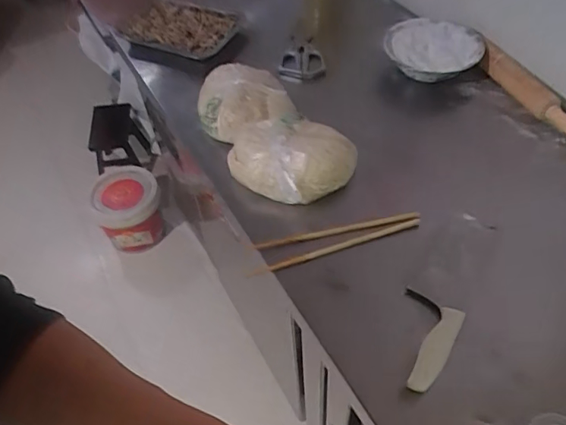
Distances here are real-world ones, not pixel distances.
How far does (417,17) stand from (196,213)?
2.382 feet

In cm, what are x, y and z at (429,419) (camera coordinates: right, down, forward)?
(16.8, 23.8, 58.0)

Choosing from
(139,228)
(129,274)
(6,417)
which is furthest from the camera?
(129,274)

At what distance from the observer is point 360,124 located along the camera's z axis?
0.968 metres

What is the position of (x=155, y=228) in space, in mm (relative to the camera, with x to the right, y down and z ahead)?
(-415, 53, 1647)

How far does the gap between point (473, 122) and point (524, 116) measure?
95 mm

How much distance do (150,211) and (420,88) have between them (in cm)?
87.7

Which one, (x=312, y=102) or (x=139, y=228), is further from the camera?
(x=139, y=228)

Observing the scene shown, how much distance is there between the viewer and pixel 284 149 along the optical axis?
2.387 ft

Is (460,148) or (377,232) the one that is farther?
(460,148)

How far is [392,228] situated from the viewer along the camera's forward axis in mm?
732

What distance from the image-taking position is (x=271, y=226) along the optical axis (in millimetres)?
800

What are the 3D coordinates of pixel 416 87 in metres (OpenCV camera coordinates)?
(0.246, -0.229, 0.925)

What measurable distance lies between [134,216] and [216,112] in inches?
29.98

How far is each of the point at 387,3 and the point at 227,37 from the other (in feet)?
1.100

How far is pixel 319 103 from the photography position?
3.090 feet

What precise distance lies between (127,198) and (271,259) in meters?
0.946

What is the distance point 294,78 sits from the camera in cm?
91.9

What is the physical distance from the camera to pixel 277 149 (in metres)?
0.723

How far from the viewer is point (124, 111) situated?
5.905ft

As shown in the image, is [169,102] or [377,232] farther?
[169,102]

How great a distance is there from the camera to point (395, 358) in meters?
0.603

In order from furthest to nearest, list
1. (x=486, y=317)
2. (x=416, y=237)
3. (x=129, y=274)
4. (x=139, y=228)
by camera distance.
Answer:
(x=129, y=274), (x=139, y=228), (x=416, y=237), (x=486, y=317)
